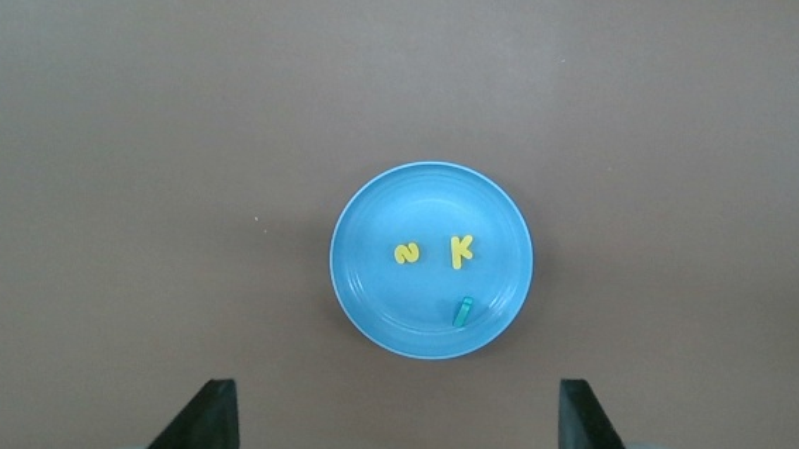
How far does the hand have to reach forward to get level with the blue plate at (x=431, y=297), in cm? Digits only.
Answer: 38.7
Give the lateral move that would center the gripper on the blue plate. I need it in cm. Digits only. Count left as positive.
Answer: -0.7
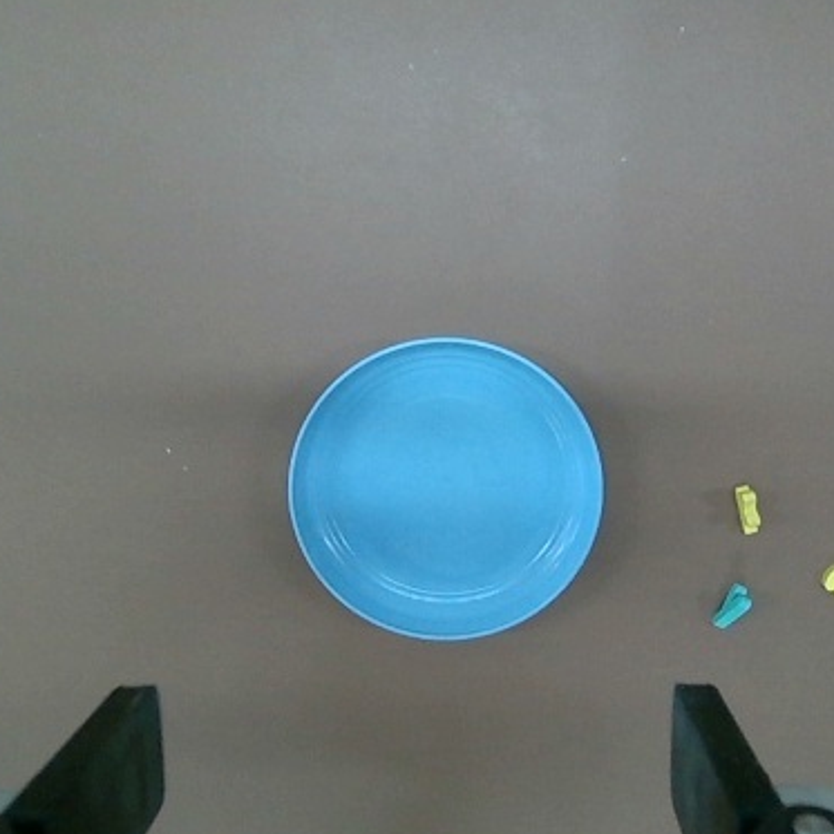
How far does the hand have to reach forward to get level with the blue plate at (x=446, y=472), in cm? Digits only.
Answer: 40.1
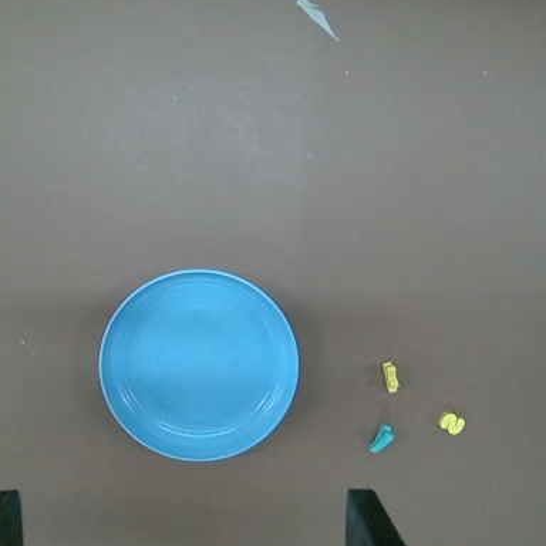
How far does the hand have to reach forward to get level with the blue plate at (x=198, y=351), in cm? Digits only.
Answer: 40.2
